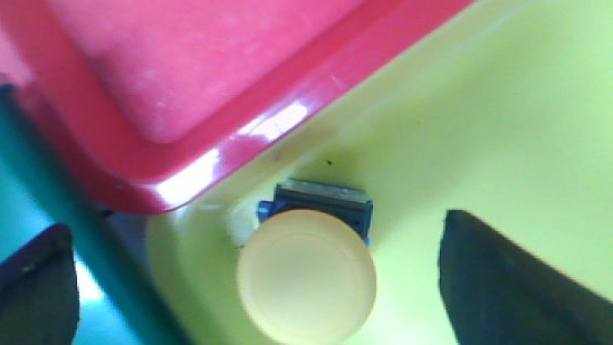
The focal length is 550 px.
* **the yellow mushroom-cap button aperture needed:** 39 millimetres
